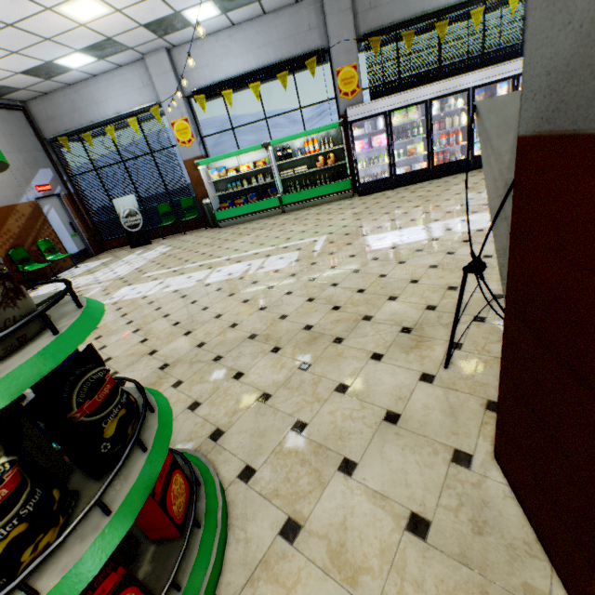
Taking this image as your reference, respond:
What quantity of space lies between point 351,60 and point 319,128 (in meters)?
1.99

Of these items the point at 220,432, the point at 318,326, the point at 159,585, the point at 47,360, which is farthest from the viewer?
the point at 318,326

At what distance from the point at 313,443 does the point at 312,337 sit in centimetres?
121

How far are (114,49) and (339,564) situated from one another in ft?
36.0

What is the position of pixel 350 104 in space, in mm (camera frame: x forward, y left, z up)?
(8523, -1505, 5527)

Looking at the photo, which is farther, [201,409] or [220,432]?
[201,409]

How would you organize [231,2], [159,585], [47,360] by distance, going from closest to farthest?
[47,360] < [159,585] < [231,2]

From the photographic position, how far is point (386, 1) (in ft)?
25.1

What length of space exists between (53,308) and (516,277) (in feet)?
6.03

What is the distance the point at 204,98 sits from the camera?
8727 millimetres

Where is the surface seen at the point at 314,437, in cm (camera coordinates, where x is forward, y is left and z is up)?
(197, -11, -92)

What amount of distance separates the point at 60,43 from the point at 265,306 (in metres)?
8.11

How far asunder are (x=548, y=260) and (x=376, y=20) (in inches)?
397

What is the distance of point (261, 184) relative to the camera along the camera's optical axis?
32.0ft

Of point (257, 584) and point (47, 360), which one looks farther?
point (257, 584)

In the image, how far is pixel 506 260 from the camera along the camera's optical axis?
210 cm

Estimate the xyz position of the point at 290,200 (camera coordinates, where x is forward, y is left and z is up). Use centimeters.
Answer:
(911, 21, 297)

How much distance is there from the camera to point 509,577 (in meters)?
1.18

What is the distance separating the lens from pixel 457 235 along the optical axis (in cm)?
441

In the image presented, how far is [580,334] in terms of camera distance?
810 mm

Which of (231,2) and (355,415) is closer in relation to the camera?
(355,415)

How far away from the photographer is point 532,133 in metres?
0.86

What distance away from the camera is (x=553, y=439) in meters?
1.02
